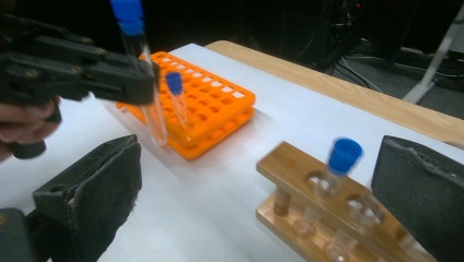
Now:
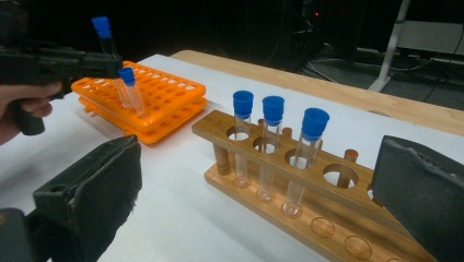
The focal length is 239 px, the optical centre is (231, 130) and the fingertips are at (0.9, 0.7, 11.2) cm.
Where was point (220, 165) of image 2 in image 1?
[279, 206]
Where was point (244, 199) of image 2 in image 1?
[308, 254]
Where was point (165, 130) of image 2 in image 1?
[208, 144]
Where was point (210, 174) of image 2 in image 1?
[264, 211]
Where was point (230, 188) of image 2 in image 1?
[289, 235]
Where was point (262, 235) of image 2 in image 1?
out of view
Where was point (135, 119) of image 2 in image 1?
[176, 130]
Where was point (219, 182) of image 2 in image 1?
[274, 225]
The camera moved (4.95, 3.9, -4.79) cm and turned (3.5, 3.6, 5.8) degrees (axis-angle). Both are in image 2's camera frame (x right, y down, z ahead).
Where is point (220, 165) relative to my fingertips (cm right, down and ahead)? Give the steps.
Match in image 1: (279, 206)
Lens distortion: small
With the camera's turn undone = (279, 206) rotated by (-3.5, -3.6, -5.8) degrees = (273, 217)
Disparity in x = 273 - 220 = 53 px
Pixels from centre = 273 - 231 = 42 px
Depth = (focal length * move right - pixels from centre * move ahead) / disparity = (239 * 4.95 - 42 * (-4.79)) / 53 = (1183.05 - (-201.18)) / 53 = 1384.23 / 53 = 26.1 cm
Right of the camera = (x - centre x) * depth / focal length = (220 - 231) * 26.1 / 239 = -1.2 cm
Down from the camera = (y - centre y) * depth / focal length = (165 - 130) * 26.1 / 239 = 3.8 cm
From the fingertips = (right, down, depth) - fingertips = (-1.2, 3.8, 26.1) - (0.9, 0.7, 11.2) = (-2.1, 3.1, 14.9) cm
Would the fingertips close on that exact spot? no
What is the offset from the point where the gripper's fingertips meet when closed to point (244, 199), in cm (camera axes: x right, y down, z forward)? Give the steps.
Match in image 1: (308, 254)
Lens distortion: small
With the camera's turn undone = (308, 254) rotated by (-3.5, -3.6, -5.8) degrees = (307, 262)
Disparity in x = 307 - 244 = 63 px
Pixels from centre = 307 - 231 = 76 px
Depth = (focal length * move right - pixels from centre * move ahead) / disparity = (239 * 4.95 - 76 * (-4.79)) / 63 = (1183.05 - (-364.04)) / 63 = 1547.09 / 63 = 24.6 cm
Right of the camera = (x - centre x) * depth / focal length = (244 - 231) * 24.6 / 239 = 1.3 cm
Down from the camera = (y - centre y) * depth / focal length = (199 - 130) * 24.6 / 239 = 7.1 cm
From the fingertips = (right, down, depth) - fingertips = (1.3, 7.1, 24.6) - (0.9, 0.7, 11.2) = (0.4, 6.4, 13.4) cm
Would the fingertips close on that exact spot? no
